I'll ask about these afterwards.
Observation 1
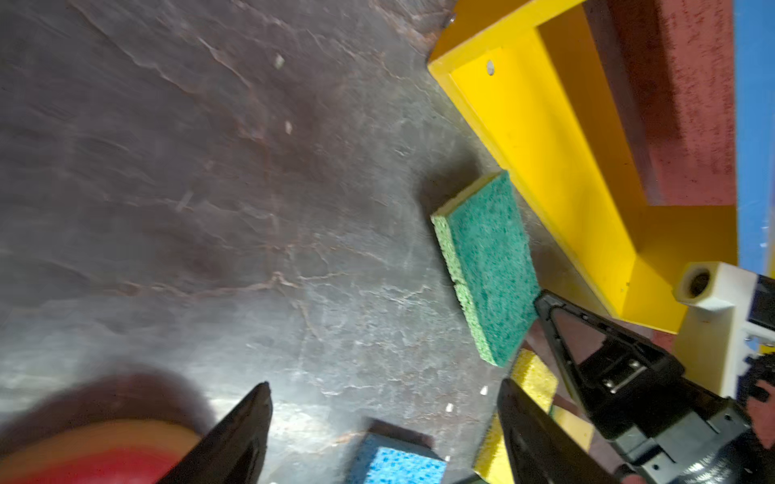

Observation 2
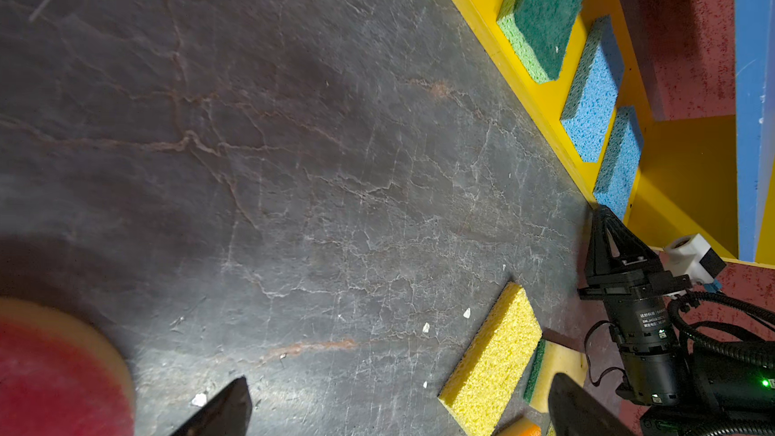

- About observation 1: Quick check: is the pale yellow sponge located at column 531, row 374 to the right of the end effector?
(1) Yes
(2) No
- 1
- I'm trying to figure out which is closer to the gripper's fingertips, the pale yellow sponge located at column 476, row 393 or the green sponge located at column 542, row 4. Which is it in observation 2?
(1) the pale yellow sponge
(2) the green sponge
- 1
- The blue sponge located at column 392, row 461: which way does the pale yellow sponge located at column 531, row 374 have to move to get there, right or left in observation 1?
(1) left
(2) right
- 1
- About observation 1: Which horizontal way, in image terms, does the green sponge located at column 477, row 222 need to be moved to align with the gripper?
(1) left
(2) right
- 1
